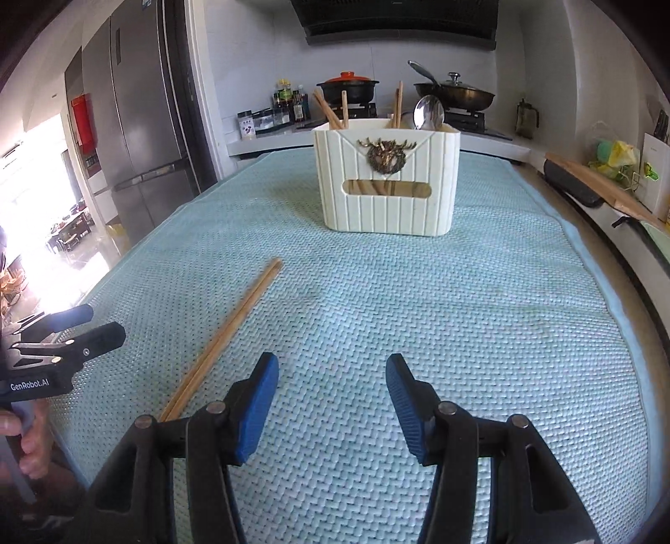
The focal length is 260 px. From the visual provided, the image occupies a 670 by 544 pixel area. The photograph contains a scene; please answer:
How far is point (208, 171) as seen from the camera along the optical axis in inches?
31.87

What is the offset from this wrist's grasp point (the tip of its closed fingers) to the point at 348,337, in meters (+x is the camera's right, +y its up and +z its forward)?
(0.012, 0.000, 0.063)

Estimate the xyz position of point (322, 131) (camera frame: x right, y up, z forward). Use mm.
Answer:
(-9, 162, 229)

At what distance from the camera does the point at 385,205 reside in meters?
0.270

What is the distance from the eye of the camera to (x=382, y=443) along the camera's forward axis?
130 mm

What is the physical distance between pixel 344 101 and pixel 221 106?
0.685 meters

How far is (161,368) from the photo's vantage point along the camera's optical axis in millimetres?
181

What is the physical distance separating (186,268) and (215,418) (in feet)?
0.923

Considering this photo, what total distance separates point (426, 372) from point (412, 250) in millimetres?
137

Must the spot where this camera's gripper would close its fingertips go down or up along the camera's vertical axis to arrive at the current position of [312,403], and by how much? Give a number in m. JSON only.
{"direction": "down", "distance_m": 0.037}

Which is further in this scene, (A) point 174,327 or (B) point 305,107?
(B) point 305,107

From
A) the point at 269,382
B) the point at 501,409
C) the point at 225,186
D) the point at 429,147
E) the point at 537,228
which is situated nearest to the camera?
the point at 269,382

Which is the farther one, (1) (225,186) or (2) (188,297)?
(1) (225,186)

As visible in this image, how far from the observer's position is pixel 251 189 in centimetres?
48.2

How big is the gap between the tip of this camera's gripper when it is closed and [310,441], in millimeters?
57

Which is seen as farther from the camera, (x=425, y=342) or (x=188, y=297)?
(x=188, y=297)

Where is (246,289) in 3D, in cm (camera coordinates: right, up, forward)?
(-8.4, 0.0, 24.9)

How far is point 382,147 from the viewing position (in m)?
0.223

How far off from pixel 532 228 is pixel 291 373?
1.216 feet

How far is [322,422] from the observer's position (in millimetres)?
144

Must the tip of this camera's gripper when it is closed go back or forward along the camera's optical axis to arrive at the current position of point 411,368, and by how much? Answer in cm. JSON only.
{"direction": "forward", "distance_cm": 3.7}

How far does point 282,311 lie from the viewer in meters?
0.219

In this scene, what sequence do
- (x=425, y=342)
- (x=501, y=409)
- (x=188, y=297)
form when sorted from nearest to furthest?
(x=501, y=409) < (x=425, y=342) < (x=188, y=297)

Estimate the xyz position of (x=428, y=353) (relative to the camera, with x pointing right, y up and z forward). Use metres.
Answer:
(0.070, -0.046, 0.173)

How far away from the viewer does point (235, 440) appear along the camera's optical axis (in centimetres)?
6.2

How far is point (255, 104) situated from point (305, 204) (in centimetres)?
88.1

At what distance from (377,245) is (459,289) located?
98mm
